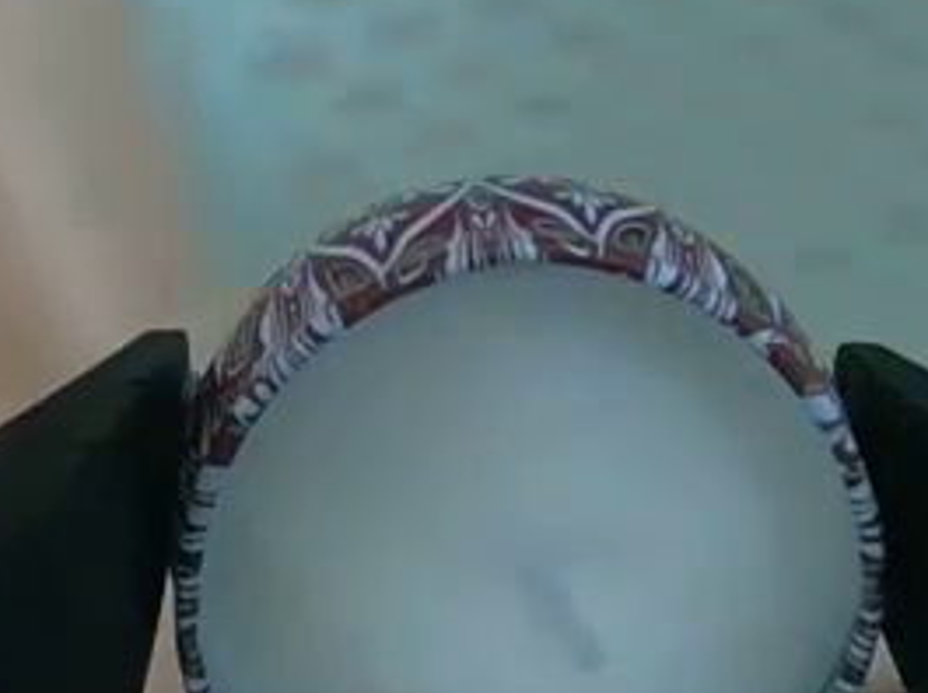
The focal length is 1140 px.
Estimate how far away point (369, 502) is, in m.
0.087
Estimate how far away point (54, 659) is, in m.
0.075
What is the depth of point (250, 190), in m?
0.295
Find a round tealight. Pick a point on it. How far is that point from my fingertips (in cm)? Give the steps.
Where the fingertips would meet: at (514, 385), depth ≈ 10.9 cm
Round tealight: at (509, 537), depth ≈ 8.8 cm
Forward = object depth - fingertip depth = 8.8 - 10.9 = -2.1 cm
Right of the fingertips ≈ -0.2 cm
Down from the fingertips ≈ 0.8 cm
Distance = √(forward² + right² + down²) = √((-2.1)² + (-0.2)² + 0.8²) = 2.3 cm
